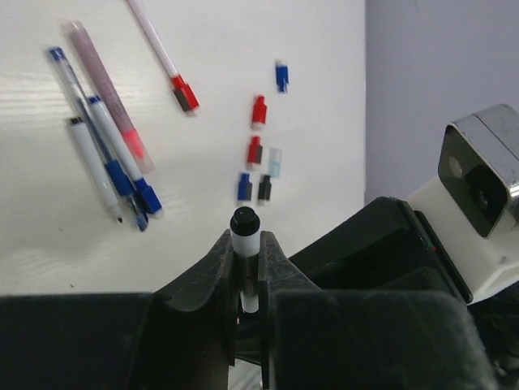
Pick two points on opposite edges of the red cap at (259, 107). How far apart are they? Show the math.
Physical size ≈ 3.8 cm
Edge pixels: (258, 127), (261, 95)
Apparent size = √((261 − 258)² + (127 − 95)²) = 32 px
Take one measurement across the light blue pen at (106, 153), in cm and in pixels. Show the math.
Physical size ≈ 14.9 cm
Edge pixels: (52, 47), (145, 229)
Apparent size = √((145 − 52)² + (229 − 47)²) = 204 px
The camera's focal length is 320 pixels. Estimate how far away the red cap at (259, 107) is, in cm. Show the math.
Depth = focal length × physical size / apparent size = 320 × 3.8 / 32 = 38.0 cm
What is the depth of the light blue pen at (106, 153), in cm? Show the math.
Depth = focal length × physical size / apparent size = 320 × 14.9 / 204 = 23.4 cm
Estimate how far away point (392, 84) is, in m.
0.669
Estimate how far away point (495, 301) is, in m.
0.171
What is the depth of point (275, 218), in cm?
44.0
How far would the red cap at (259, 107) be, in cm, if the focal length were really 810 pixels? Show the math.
Depth = focal length × physical size / apparent size = 810 × 3.8 / 32 = 96.2 cm
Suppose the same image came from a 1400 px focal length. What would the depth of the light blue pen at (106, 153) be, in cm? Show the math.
Depth = focal length × physical size / apparent size = 1400 × 14.9 / 204 = 102.3 cm
